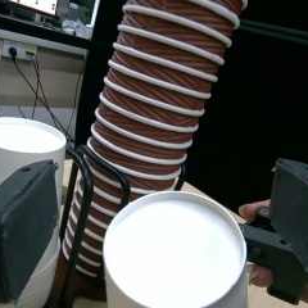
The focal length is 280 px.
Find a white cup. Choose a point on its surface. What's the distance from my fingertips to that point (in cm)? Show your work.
Where the fingertips would meet: pixel (165, 172), depth: about 11.4 cm
White cup: pixel (176, 256), depth: about 9.9 cm
Ahead = object depth - fingertip depth = 9.9 - 11.4 = -1.5 cm
Right of the fingertips: about 0.3 cm
Down from the fingertips: about 2.9 cm
Straight-line distance = sqrt(ahead^2 + right^2 + down^2) = sqrt((-1.5)^2 + 0.3^2 + 2.9^2) = 3.3 cm
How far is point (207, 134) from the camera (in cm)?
113.6
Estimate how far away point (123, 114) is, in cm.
20.5
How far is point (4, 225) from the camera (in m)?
0.064
